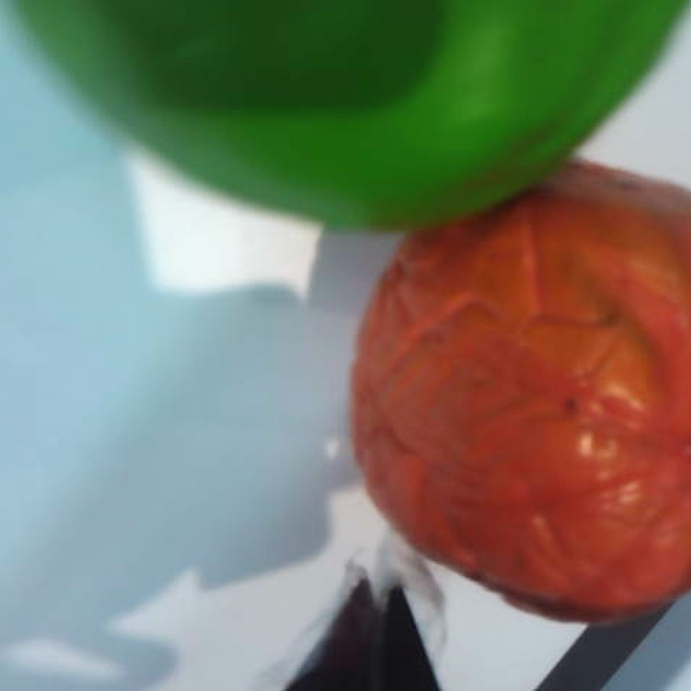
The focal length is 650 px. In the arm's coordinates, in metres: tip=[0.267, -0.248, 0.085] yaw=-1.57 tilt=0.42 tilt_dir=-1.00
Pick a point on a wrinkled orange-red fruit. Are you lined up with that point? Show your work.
Wrinkled orange-red fruit: pixel (579, 366)
Where the gripper would land: (313, 458)
Error right in the picture ≈ 0.022 m
Error up in the picture ≈ 0.039 m
Picture right, in the arm's axes = (cos(yaw), sin(yaw)) = (cos(-1.57), sin(-1.57)) = (0.001, -1.000)
Picture up, in the arm's axes = (-sin(yaw), cos(yaw)) = (1.000, 0.001)
Move = error right × picture right + error up × picture up = 0.022 × (0.001, -1.000) + 0.039 × (1.000, 0.001) = (0.039, -0.022) m
New position = tip + move = (0.267, -0.248) + (0.039, -0.022) = (0.306, -0.270) m
Distance to move = √(0.039² + (-0.022)²) = 0.045 m
Lined up (within 0.02 m)? 0.045 ≥ 0.02, so no
